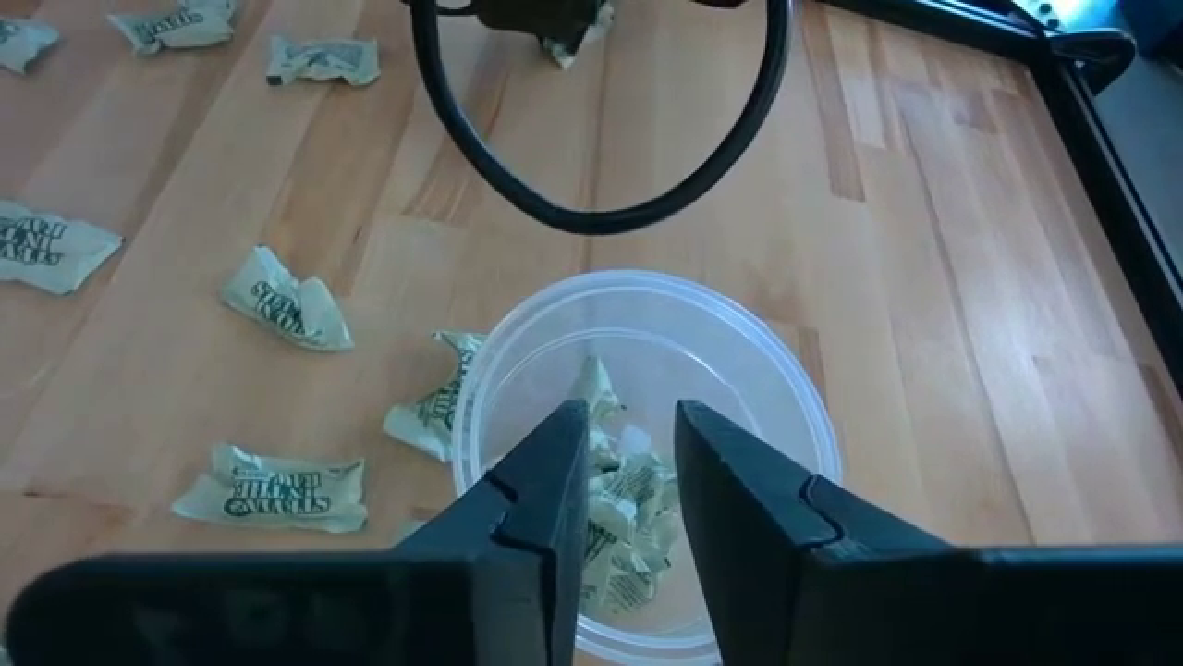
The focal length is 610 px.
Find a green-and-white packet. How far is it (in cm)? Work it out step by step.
Location: (261, 491)
Opposite edges: (198, 481), (361, 500)
Apparent size = √((361 - 198)² + (500 - 481)²) = 164 px
Physical size ≈ 5.3 cm
Distance from the camera = focal length · physical size / apparent size = 610 · 5.3 / 164 = 19.7 cm
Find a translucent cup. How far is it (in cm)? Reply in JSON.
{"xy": [684, 345], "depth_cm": 20.0}
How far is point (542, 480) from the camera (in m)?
0.074
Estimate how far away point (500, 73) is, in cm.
33.5
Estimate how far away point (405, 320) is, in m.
0.250
